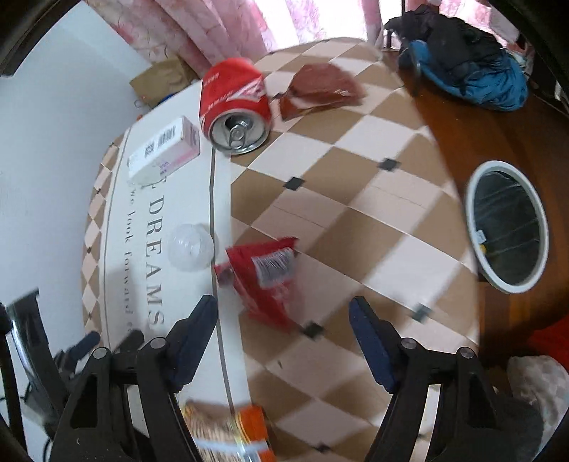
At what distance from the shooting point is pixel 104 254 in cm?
25.9

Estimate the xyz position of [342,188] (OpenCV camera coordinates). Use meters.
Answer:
(0.047, -0.042, 0.165)

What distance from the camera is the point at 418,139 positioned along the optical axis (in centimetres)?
15.1

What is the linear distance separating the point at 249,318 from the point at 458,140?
820mm

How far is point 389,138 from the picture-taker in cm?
16.0

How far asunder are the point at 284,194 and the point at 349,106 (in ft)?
0.37

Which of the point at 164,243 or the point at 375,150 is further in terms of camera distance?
the point at 164,243

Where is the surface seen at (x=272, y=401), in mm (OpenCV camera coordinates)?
(-9, 135, 150)

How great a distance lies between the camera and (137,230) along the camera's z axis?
0.775 ft

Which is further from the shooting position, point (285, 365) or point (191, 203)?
point (191, 203)

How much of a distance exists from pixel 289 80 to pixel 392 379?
28.2cm

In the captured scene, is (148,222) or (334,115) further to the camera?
(148,222)

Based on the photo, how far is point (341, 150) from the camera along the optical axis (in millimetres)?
172

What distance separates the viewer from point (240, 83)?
0.521 ft

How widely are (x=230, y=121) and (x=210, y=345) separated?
0.20 metres

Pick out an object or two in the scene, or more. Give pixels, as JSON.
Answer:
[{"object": "pink curtains", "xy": [199, 32]}]

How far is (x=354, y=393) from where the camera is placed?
132 mm

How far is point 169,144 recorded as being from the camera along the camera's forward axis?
19.7 centimetres
